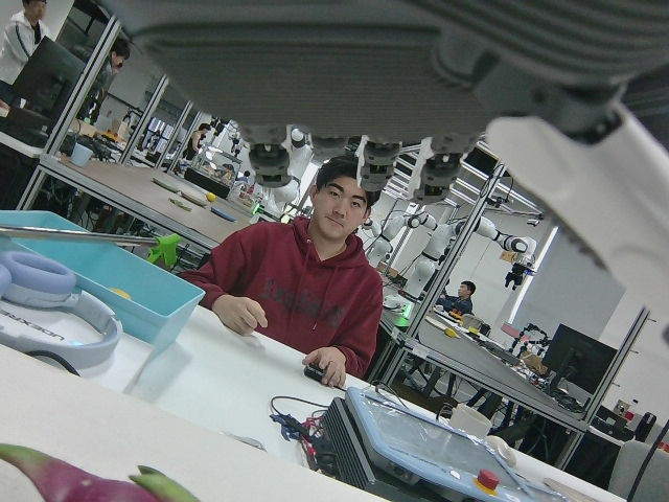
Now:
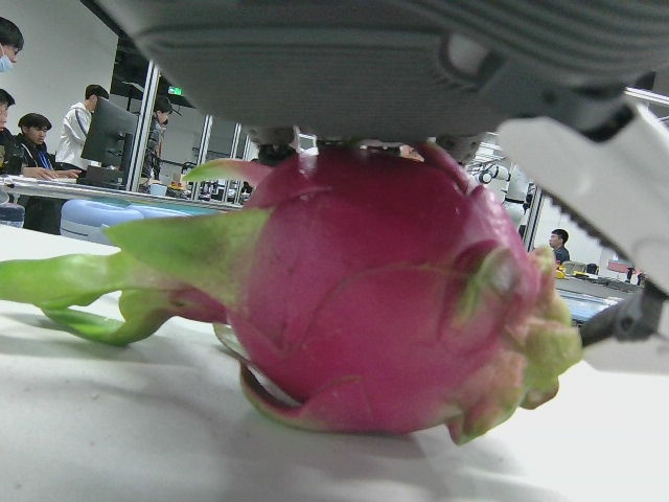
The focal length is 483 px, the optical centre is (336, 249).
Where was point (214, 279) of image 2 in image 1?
out of view
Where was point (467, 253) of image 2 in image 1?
out of view
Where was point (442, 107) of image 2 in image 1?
on the gripper
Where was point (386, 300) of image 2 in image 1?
out of view
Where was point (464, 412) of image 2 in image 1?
out of view
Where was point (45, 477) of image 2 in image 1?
out of view
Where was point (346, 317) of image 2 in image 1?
out of view
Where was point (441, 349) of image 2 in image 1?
out of view
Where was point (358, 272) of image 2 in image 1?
out of view
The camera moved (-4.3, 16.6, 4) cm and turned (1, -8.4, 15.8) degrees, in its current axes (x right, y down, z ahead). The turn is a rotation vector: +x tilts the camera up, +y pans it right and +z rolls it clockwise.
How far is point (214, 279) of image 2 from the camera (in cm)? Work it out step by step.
Match in image 1: out of view, so can't triangulate
Estimated depth: about 13.3 cm
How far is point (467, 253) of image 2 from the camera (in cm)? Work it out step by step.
Match in image 1: out of view, so can't triangulate
Estimated depth: about 12.4 cm
